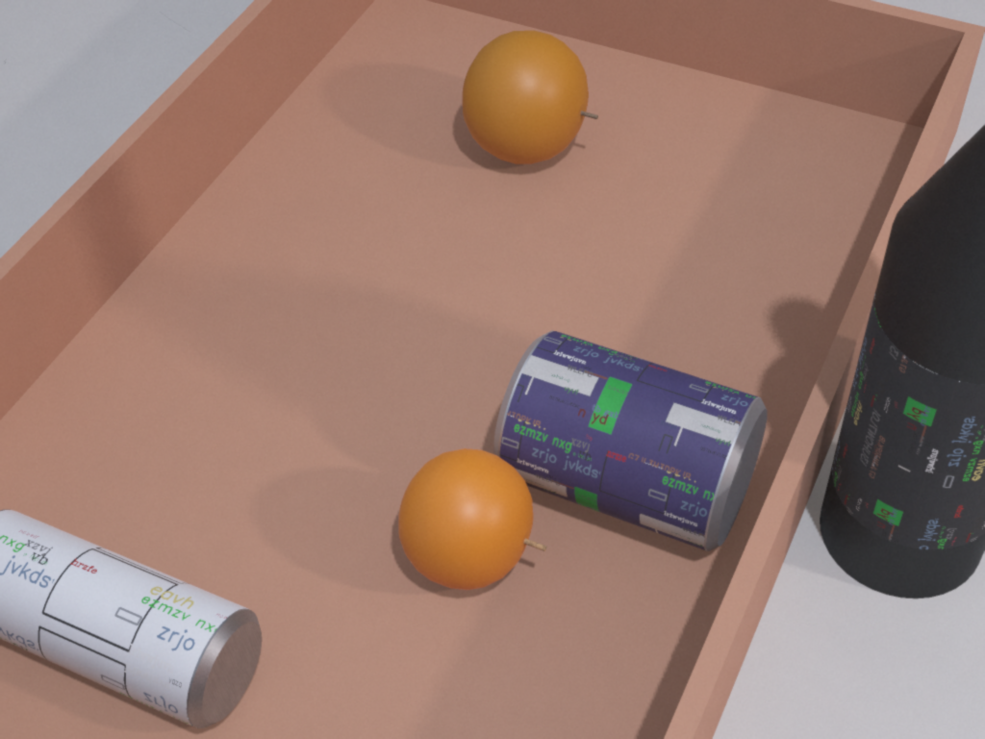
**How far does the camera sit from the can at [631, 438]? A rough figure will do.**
Roughly 63 cm.

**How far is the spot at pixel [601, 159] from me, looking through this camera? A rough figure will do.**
85 cm or so.

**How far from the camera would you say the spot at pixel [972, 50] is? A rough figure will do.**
79 cm, roughly.

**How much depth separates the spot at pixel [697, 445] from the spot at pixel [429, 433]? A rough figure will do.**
10 cm behind.

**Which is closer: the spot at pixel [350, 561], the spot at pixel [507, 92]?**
I'd say the spot at pixel [350, 561].

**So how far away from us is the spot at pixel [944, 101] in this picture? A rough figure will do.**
Looks like 76 cm.

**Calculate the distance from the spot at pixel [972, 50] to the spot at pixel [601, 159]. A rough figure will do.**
22 cm or so.

